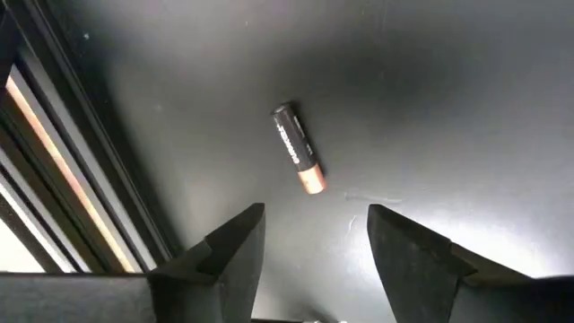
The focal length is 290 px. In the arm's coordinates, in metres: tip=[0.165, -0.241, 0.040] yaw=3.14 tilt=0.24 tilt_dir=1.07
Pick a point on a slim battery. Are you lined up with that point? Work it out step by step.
Slim battery: pixel (288, 125)
Going straight down, the gripper lands at: (320, 154)
Offset right in the picture ~ -0.016 m
Offset up in the picture ~ 0.017 m
Picture right, in the arm's axes = (cos(yaw), sin(yaw)) = (cos(3.14), sin(3.14)) = (-1.000, 0.002)
Picture up, in the arm's axes = (-sin(yaw), cos(yaw)) = (-0.002, -1.000)
Move = offset right * picture right + offset up * picture up = -0.016 * (-1.000, 0.002) + 0.017 * (-0.002, -1.000) = (0.016, -0.017) m
New position = tip + move = (0.165, -0.241) + (0.016, -0.017) = (0.181, -0.258) m
Distance to move = sqrt(0.016**2 + (-0.017)**2) = 0.023 m
Lined up (within 0.02 m)? 0.023 >= 0.02, so no
